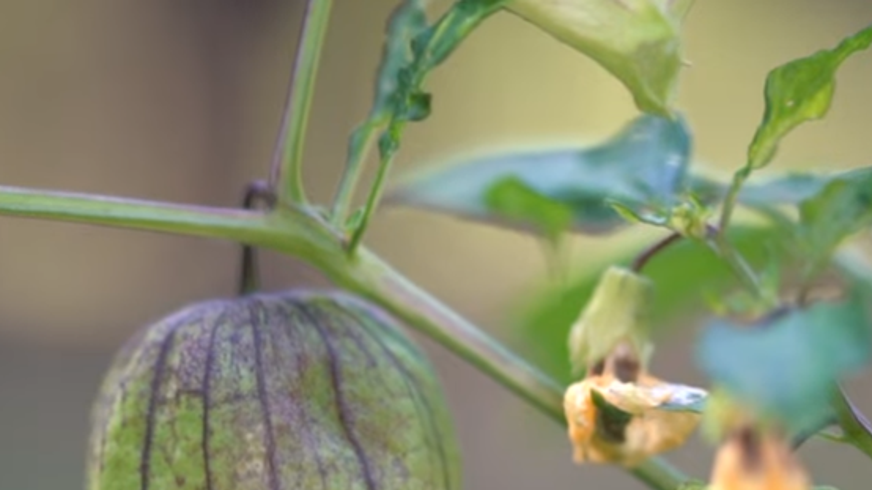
The yellow flower seen at (625, 413) is roughly 11 mm across.
Going straight from the green leaf seen at (562, 180) to the yellow flower seen at (625, 413) covers 53 mm.
The image puts the green leaf seen at (562, 180) at a depth of 279 mm.
From where the picture was taken, the yellow flower seen at (625, 413) is about 232 mm away.
